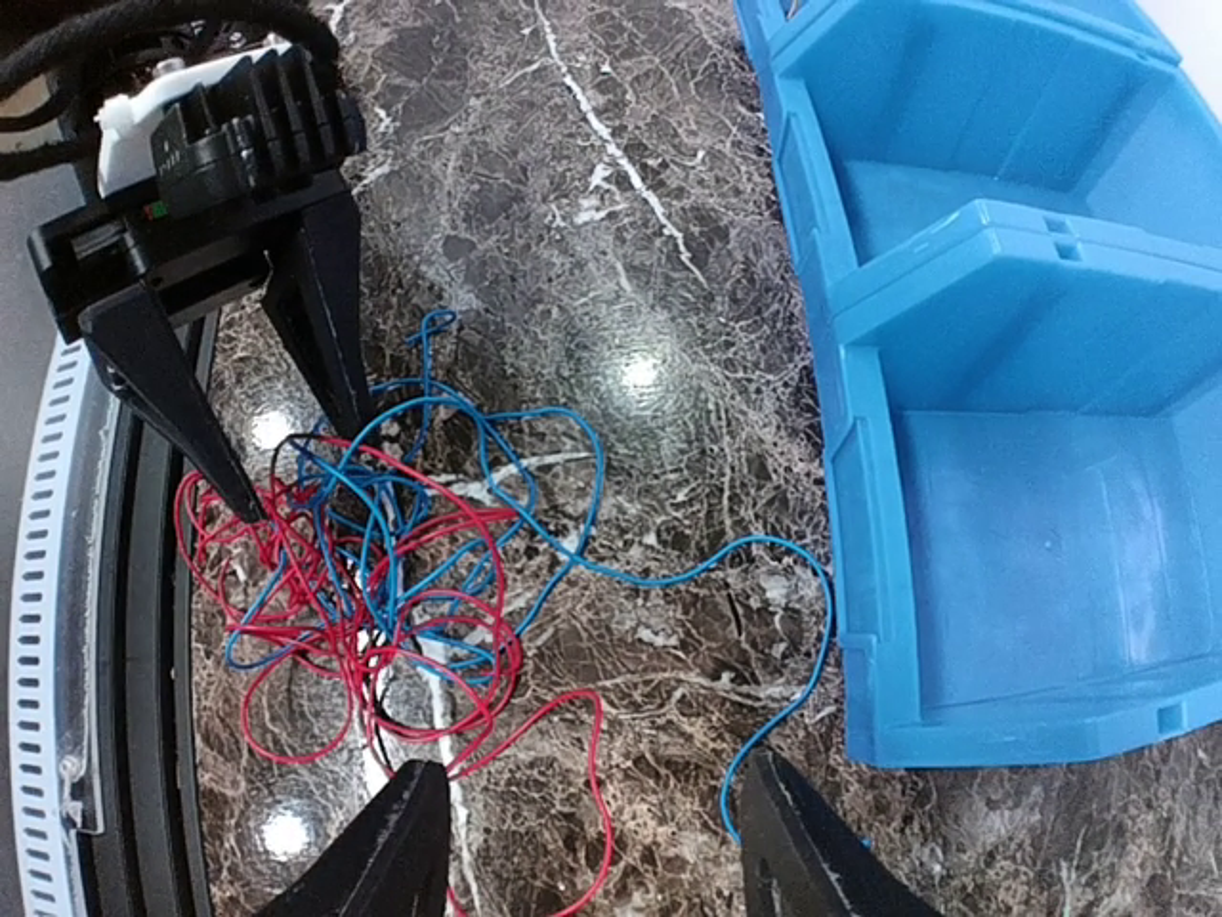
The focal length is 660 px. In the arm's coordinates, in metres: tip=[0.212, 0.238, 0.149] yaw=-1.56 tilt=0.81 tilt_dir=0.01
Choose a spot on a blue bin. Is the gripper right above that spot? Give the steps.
Blue bin: at (999, 170)
Going straight down, the gripper lands at: (596, 739)
Offset right in the picture ≈ 0.236 m
Offset up in the picture ≈ 0.278 m
Picture right, in the arm's axes = (cos(yaw), sin(yaw)) = (cos(-1.56), sin(-1.56)) = (0.011, -1.000)
Picture up, in the arm's axes = (-sin(yaw), cos(yaw)) = (1.000, 0.011)
Move = offset right × picture right + offset up × picture up = 0.236 × (0.011, -1.000) + 0.278 × (1.000, 0.011) = (0.281, -0.233) m
New position = tip + move = (0.212, 0.238) + (0.281, -0.233) = (0.493, 0.005) m
Distance to move = √(0.281² + (-0.233)²) = 0.365 m
Lined up (within 0.02 m)? 0.365 ≥ 0.02, so no
